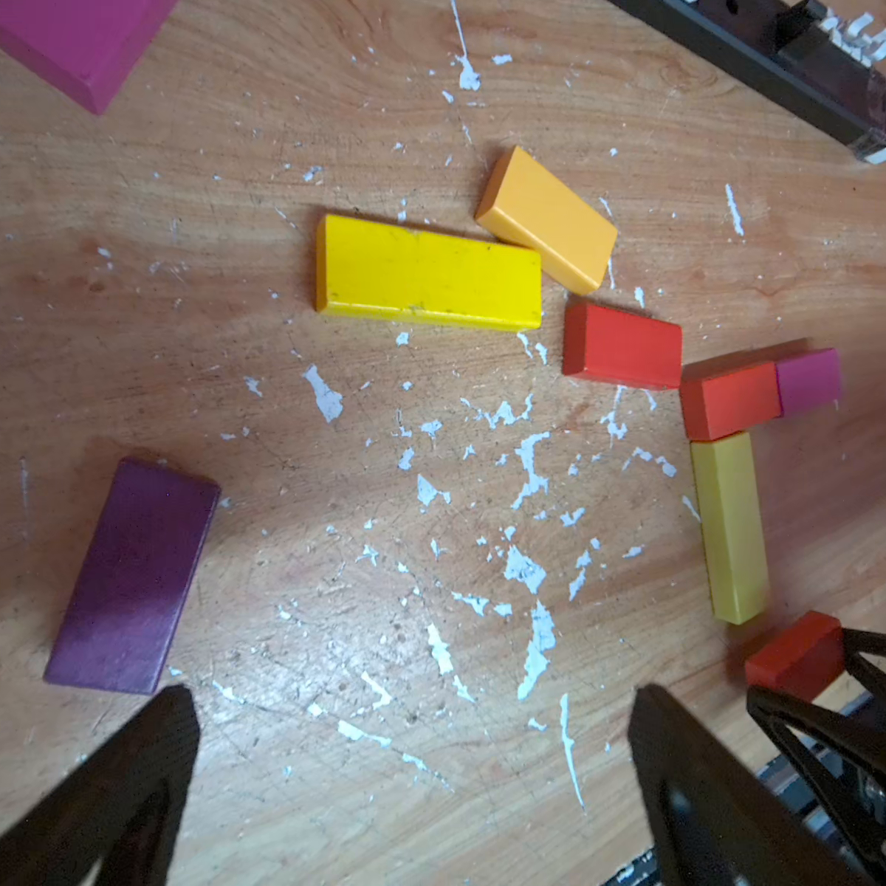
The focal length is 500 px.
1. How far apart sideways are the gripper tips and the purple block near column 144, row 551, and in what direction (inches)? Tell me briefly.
Something like 3.0 in left.
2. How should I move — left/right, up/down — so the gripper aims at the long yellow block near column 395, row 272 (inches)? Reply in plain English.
0.2 in left and 2.2 in up to line up with the long yellow block near column 395, row 272.
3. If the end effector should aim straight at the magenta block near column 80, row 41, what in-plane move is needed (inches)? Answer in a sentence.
Shift it 3.6 in left and 4.6 in up.
